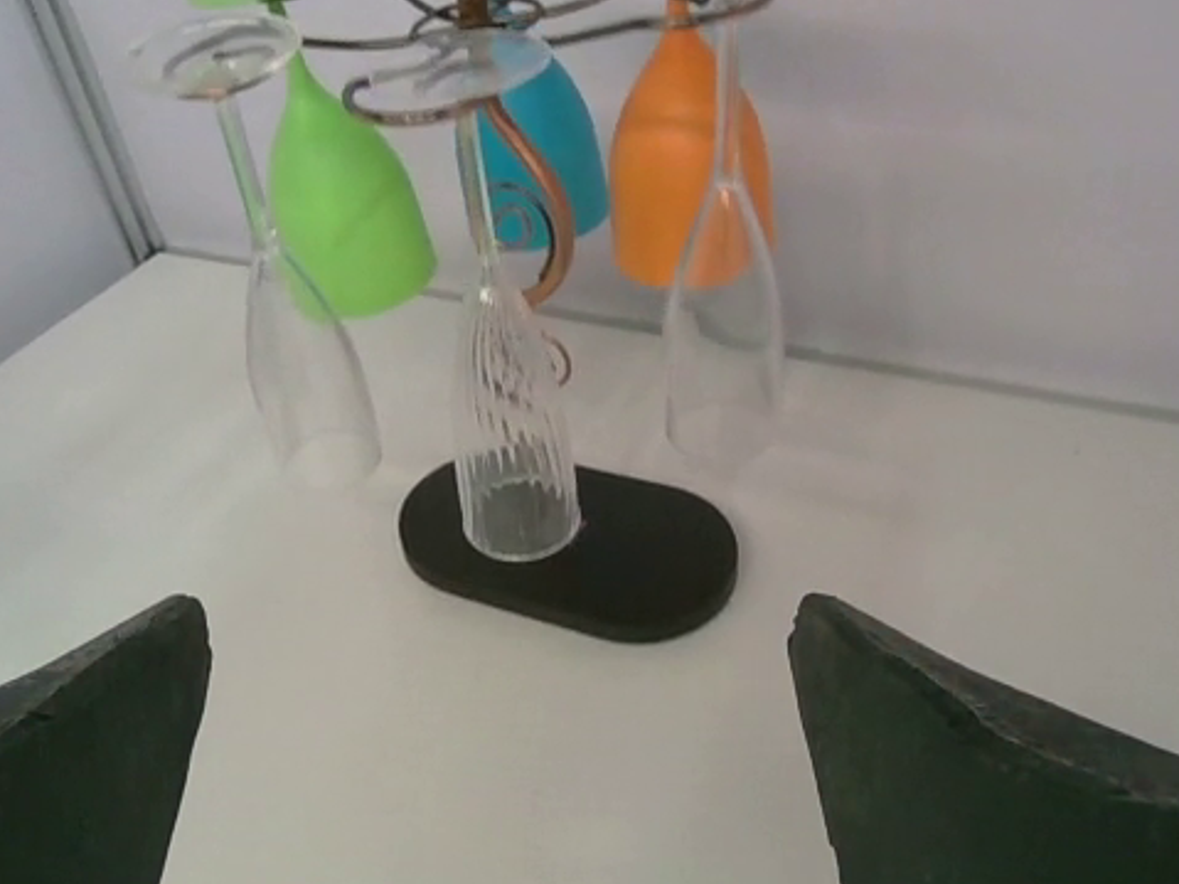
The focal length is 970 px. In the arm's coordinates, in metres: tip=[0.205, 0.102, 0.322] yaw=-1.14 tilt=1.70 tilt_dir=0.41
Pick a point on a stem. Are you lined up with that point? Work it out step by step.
Stem: pixel (264, 232)
Where the gripper would land if it went straight down: below the image
Offset right in the image ~ -0.113 m
Offset up in the image ~ 0.288 m
Image right, in the arm's axes = (cos(yaw), sin(yaw)) = (cos(-1.14), sin(-1.14)) = (0.418, -0.909)
Image up, in the arm's axes = (-sin(yaw), cos(yaw)) = (0.909, 0.418)
Move = offset right * image right + offset up * image up = -0.113 * (0.418, -0.909) + 0.288 * (0.909, 0.418) = (0.215, 0.223) m
New position = tip + move = (0.205, 0.102) + (0.215, 0.223) = (0.420, 0.325) m
Distance to move = sqrt(0.215**2 + 0.223**2) = 0.310 m
Lined up (within 0.02 m)? 0.310 >= 0.02, so no
